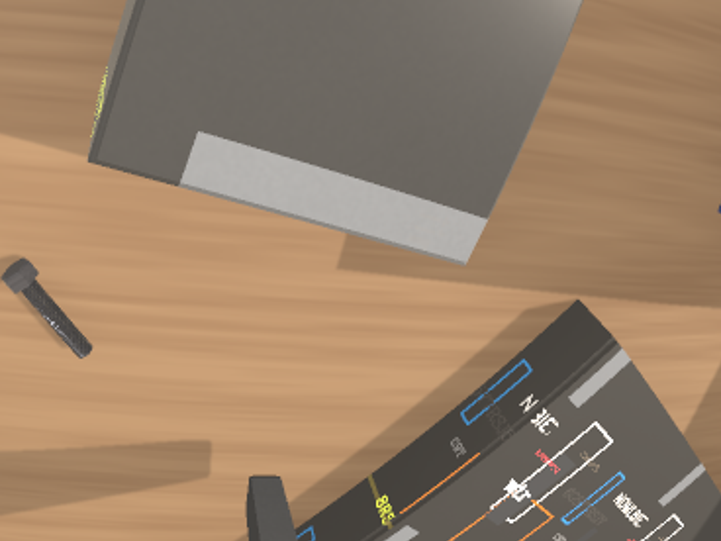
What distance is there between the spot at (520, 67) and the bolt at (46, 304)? 2.8 inches
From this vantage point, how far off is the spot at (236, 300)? 4.4 inches
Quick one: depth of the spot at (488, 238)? 4.7 inches
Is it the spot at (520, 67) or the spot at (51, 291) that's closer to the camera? the spot at (520, 67)
